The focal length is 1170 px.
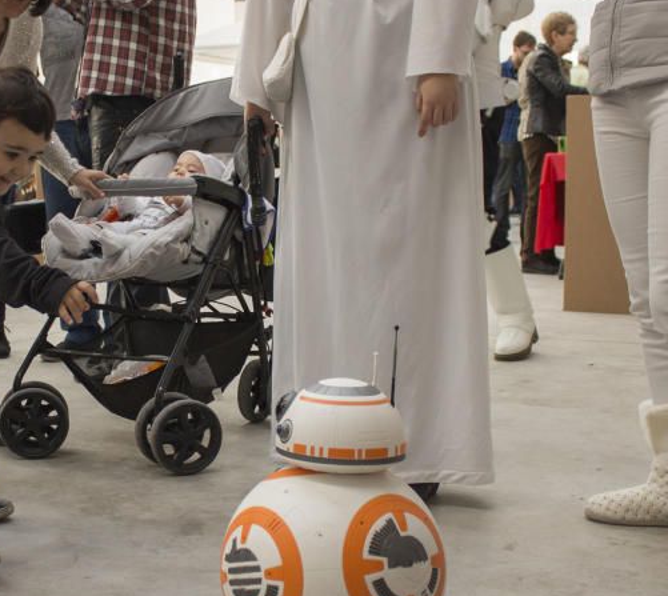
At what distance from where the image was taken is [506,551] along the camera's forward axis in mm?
2083

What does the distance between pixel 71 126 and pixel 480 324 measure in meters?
2.15

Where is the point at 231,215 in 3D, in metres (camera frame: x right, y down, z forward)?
(-0.25, -0.20, 2.82)

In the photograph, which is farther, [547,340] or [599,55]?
[547,340]

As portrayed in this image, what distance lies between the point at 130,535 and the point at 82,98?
175cm

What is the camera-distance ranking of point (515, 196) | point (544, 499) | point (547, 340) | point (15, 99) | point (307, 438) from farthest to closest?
1. point (515, 196)
2. point (547, 340)
3. point (544, 499)
4. point (15, 99)
5. point (307, 438)

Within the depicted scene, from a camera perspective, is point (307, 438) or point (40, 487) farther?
point (40, 487)

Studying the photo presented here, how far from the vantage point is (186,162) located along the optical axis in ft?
10.1

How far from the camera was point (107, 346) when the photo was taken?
2954mm

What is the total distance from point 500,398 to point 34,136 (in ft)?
5.90

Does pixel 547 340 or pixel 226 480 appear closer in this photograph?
pixel 226 480

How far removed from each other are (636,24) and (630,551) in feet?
3.03

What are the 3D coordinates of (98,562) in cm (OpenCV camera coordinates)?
(-41, 46, 203)

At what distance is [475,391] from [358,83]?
634mm

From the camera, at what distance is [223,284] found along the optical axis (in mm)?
2990

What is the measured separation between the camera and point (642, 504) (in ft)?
7.24

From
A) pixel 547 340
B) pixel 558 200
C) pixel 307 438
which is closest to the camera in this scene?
pixel 307 438

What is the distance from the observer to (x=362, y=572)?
54.7 inches

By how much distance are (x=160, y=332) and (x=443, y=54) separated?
1155 millimetres

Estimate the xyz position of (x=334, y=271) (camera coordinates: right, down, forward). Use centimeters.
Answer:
(0, -5, 229)

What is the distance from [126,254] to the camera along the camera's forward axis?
2.69 m

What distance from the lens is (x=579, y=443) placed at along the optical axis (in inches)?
112

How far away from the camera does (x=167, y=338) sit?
292 centimetres
